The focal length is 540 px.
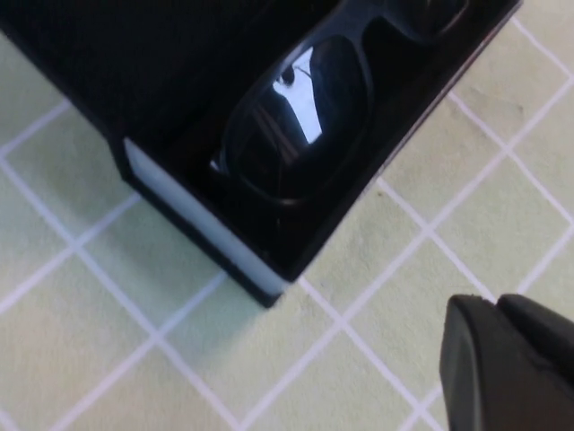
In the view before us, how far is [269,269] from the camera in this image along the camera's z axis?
153 mm

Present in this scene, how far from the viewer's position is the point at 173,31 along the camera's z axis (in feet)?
0.518

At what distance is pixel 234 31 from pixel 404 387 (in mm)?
129

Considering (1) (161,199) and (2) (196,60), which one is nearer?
(2) (196,60)

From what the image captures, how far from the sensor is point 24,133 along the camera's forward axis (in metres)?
0.188

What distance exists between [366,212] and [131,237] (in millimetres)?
84

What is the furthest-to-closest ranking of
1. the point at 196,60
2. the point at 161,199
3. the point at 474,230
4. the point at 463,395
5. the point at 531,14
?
the point at 531,14 → the point at 474,230 → the point at 161,199 → the point at 196,60 → the point at 463,395

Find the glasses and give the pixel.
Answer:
[296,118]

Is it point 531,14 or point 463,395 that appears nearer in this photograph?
point 463,395

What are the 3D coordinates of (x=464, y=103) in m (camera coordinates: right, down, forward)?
(0.071, -0.047, 0.213)

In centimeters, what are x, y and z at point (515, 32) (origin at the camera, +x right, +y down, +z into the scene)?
(9.5, -7.8, 22.3)

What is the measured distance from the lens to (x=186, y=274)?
0.184m

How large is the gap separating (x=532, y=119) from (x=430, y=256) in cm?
7.2

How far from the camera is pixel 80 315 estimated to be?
17.7 centimetres

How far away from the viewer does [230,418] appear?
17.6 cm

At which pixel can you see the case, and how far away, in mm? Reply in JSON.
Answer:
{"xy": [193, 224], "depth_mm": 177}

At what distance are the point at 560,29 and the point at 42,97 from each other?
0.676 feet

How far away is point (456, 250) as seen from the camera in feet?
0.654

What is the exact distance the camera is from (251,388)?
17.9cm
